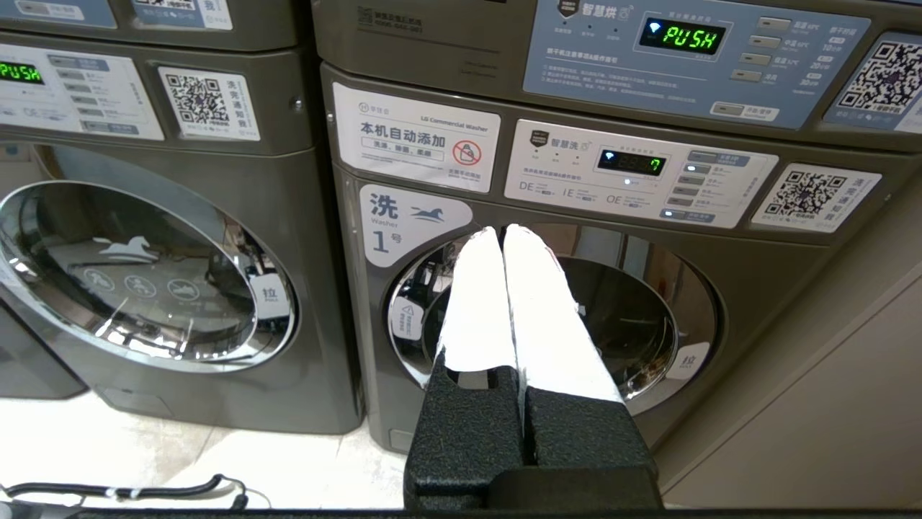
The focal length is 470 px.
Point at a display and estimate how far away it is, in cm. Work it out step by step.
Pixel: (686, 37)
Opposite edges: (642, 31), (721, 41)
Size in the image = √((721 − 642)² + (41 − 31)²) = 80 px
True size ≈ 6.9 cm
Depth = focal length × true size / size in the image = 470 × 6.9 / 80 = 40.5 cm
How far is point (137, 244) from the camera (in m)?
0.736
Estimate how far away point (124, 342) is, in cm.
90.2
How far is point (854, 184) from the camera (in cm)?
51.0
